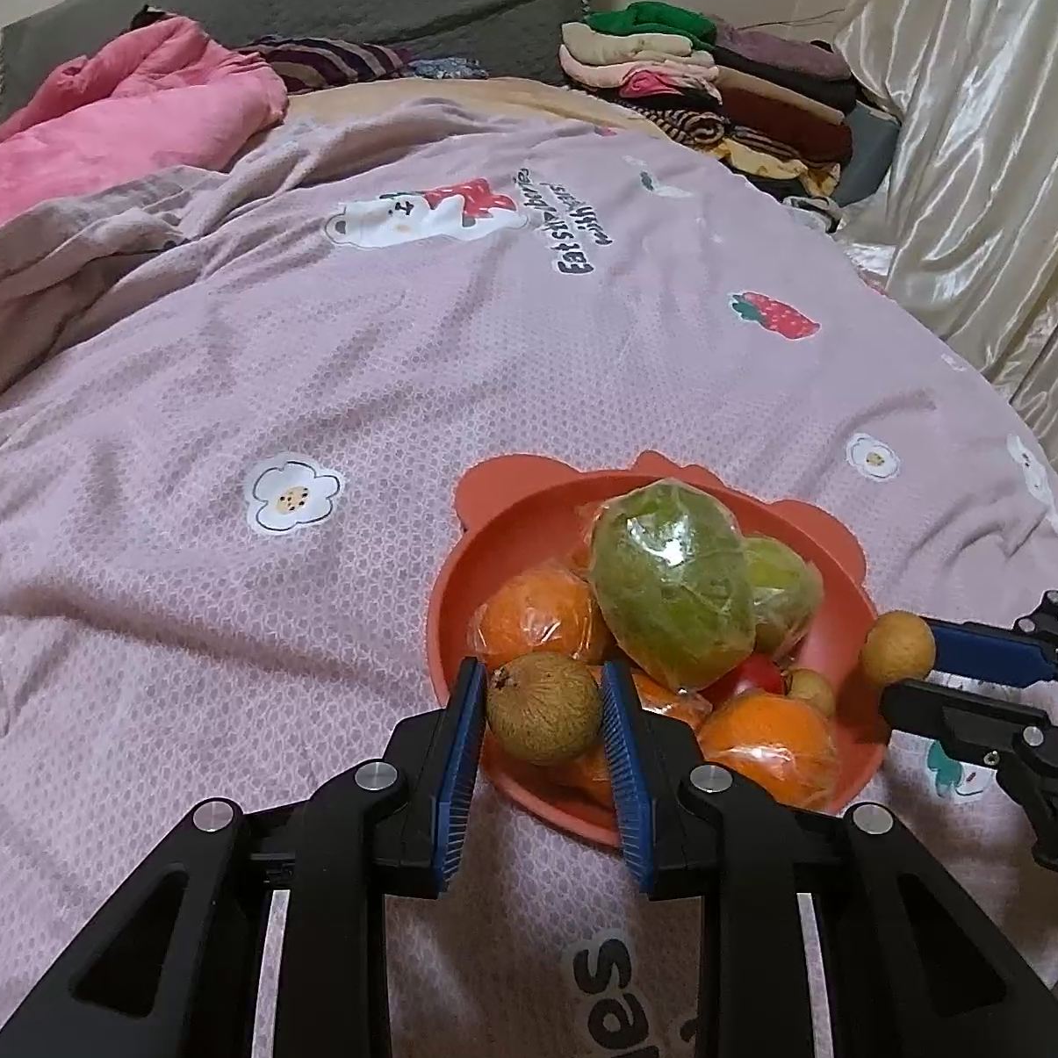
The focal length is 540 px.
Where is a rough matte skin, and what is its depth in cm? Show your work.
Location: (546, 707)
Endpoints: (544, 651), (544, 766)
Size in pixels = 766 - 651 = 115 px
Real size ≈ 2.5 cm
Distance = focal length × real size / size in pixels = 540 × 2.5 / 115 = 11.7 cm
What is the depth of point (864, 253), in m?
1.051
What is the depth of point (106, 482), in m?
0.150
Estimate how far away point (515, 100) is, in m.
0.847
